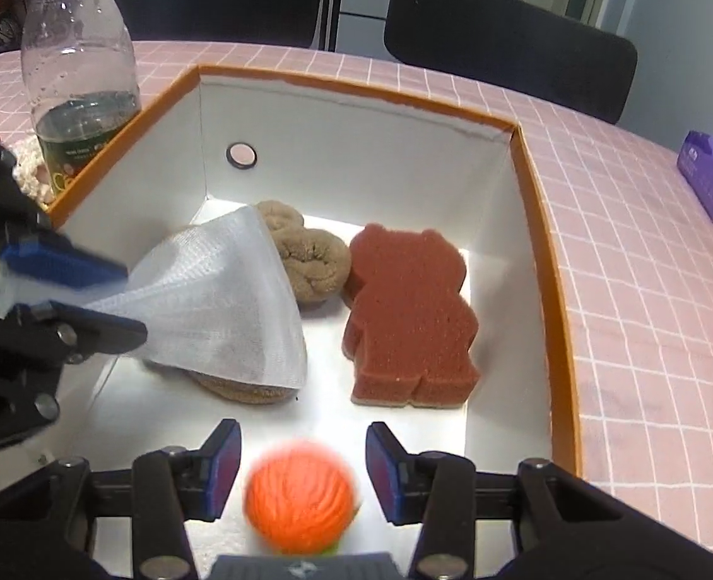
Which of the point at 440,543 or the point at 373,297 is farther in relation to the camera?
the point at 373,297

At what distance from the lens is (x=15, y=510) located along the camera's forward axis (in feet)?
0.195

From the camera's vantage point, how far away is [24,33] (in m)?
0.168

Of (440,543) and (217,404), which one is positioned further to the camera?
(217,404)

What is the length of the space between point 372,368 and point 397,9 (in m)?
0.654

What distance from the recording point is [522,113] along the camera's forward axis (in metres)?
0.574

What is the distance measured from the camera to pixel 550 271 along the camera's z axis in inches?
7.45

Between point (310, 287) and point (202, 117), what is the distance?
0.150 m

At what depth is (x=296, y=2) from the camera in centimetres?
62.9

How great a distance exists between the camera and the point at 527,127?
0.545 meters

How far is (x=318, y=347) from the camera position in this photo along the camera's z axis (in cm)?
28.1

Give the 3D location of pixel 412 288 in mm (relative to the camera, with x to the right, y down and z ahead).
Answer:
(33, -1, 280)

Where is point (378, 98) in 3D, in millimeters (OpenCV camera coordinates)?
(16, -120, 281)

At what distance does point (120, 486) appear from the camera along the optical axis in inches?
3.21

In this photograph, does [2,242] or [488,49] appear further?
[488,49]

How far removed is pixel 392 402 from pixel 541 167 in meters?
0.352

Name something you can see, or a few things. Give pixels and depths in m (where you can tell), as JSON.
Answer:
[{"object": "bear sponge", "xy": [406, 316], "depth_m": 0.265}, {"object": "box", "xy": [515, 285], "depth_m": 0.231}, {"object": "orange ball", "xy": [300, 502]}]

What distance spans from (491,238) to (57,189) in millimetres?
262
